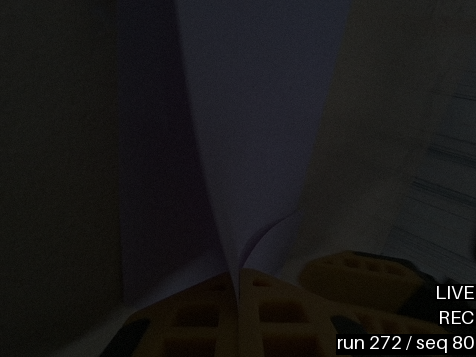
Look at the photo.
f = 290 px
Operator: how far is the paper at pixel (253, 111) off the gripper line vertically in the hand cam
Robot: up by 4.9cm
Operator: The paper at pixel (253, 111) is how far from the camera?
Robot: about 9.5cm
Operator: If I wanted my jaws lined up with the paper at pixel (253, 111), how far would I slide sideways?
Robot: right by 0.5cm
